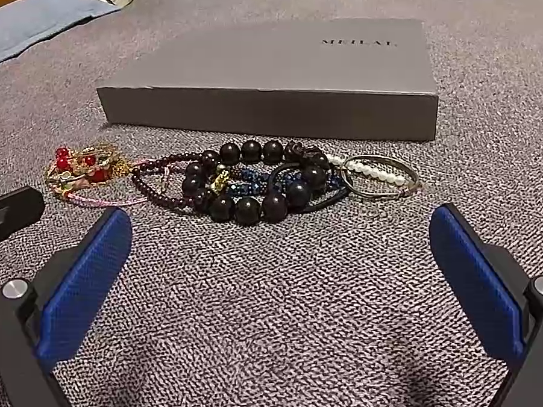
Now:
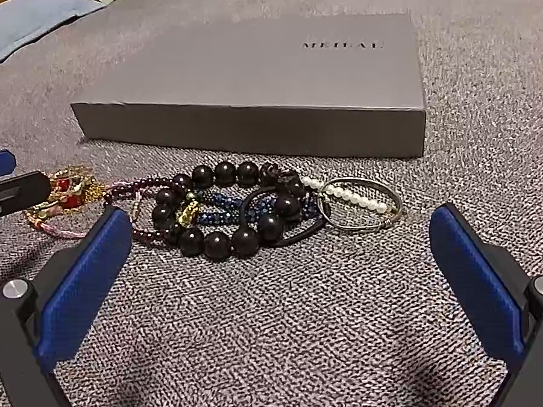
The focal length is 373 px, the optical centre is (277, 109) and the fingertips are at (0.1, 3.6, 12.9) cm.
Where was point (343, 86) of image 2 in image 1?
[362, 75]
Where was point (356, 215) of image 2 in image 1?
[377, 186]
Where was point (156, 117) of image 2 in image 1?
[183, 101]
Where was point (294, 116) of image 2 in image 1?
[317, 100]
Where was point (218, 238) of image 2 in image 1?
[249, 203]
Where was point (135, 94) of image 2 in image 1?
[163, 80]
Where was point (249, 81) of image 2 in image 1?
[274, 70]
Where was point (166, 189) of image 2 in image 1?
[195, 163]
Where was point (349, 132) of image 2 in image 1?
[368, 115]
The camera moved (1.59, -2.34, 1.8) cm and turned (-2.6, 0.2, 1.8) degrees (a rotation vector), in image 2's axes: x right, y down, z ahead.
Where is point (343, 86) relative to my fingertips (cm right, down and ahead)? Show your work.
In image 1: (362, 75)
Lens distortion: small
Corrected for the turn = (362, 75) rotated by (2.6, -0.2, -1.8) degrees = (360, 55)
Parallax in y = 55 − 86 = -31 px
Pixels from centre = 55 − 109 = -54 px
Depth = (focal length × move down − pixels from centre × move ahead) / parallax = (373 × (-2.34) − (-54) × 1.8) / (-31) = (-872.82 − (-97.2)) / (-31) = -775.62 / (-31) = 25.0 cm
Right of the camera = (x − centre x) × depth / focal length = (343 − 277) × 25.0 / 373 = 4.4 cm
Down from the camera = (y − centre y) × depth / focal length = (86 − 109) × 25.0 / 373 = -1.5 cm
Offset = (right, down, depth) − fingertips = (4.4, -1.5, 25.0) − (0.1, 3.6, 12.9) = (4.3, -5.1, 12.1) cm
Would closing now pinch that exact spot? no
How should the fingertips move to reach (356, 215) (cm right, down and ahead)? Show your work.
In image 1: (377, 186)
Lens distortion: small
Corrected for the turn = (377, 186) rotated by (2.6, -0.2, -1.8) degrees = (377, 165)
Parallax in y = 165 − 215 = -50 px
Pixels from centre = 165 − 109 = 56 px
Depth = (focal length × move down − pixels from centre × move ahead) / parallax = (373 × (-2.34) − 56 × 1.8) / (-50) = (-872.82 − 100.8) / (-50) = -973.62 / (-50) = 19.5 cm
Right of the camera ≈ 4.3 cm
Down from the camera ≈ 5.8 cm
Offset = (right, down, depth) − fingertips = (4.3, 5.8, 19.5) − (0.1, 3.6, 12.9) = (4.2, 2.2, 6.6) cm
Would closing now pinch that exact spot? no
